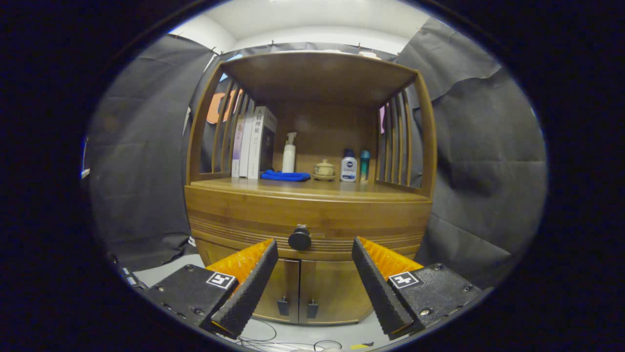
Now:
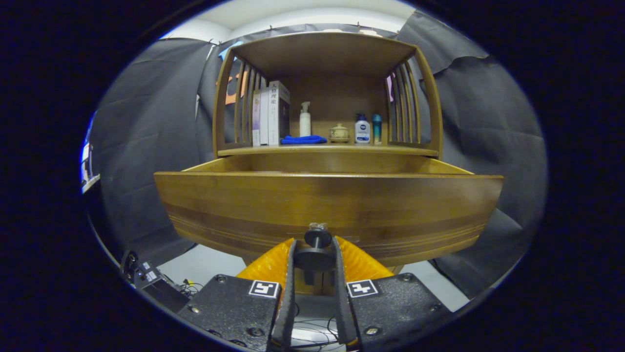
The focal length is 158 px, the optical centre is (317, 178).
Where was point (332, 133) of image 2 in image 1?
[316, 170]
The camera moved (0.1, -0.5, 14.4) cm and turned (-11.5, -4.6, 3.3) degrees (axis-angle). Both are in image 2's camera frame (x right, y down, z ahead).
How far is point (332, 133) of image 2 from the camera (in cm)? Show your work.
Same point in image 1: (316, 170)
Lens distortion: too large to triangulate
Estimated depth ≈ 57.8 cm
